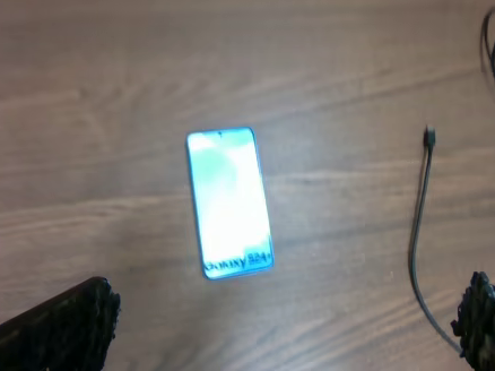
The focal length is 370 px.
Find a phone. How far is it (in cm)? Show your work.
Pixel: (226, 174)
Opposite edges: (219, 130), (240, 274)
Size in the image = √((240 - 219)² + (274 - 130)²) = 146 px
Real size ≈ 15.9 cm
Distance = focal length × real size / size in the image = 370 × 15.9 / 146 = 40.3 cm
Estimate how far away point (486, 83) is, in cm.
51.2
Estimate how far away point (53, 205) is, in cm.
36.9
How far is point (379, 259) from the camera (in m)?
0.43
